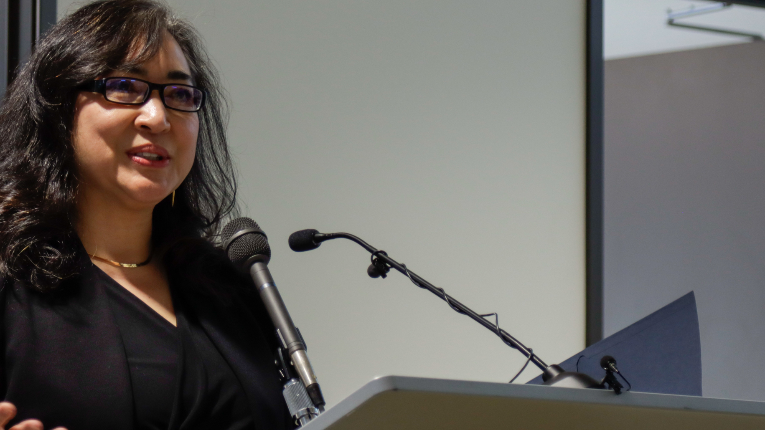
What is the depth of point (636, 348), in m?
3.696
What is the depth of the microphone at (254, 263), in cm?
384.8
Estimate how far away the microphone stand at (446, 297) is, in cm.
390.8
